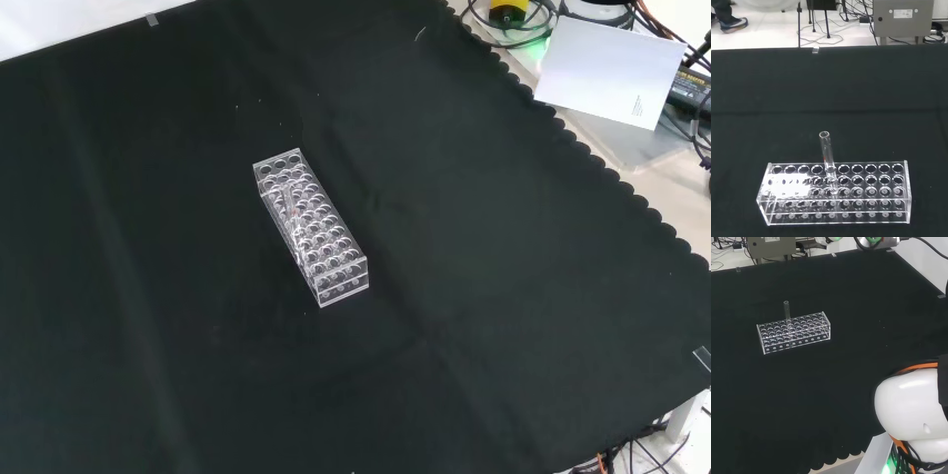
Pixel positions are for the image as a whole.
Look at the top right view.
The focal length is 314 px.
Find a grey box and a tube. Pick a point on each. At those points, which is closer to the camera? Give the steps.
Grey box: pixel (903, 16), depth ≈ 221.0 cm
Tube: pixel (826, 155), depth ≈ 52.6 cm
Comparison: 52.6 < 221.0
Closer: tube
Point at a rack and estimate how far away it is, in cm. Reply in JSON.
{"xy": [837, 193], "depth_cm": 55.3}
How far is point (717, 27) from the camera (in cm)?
298.7
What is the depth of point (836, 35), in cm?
277.1
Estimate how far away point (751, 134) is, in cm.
73.5
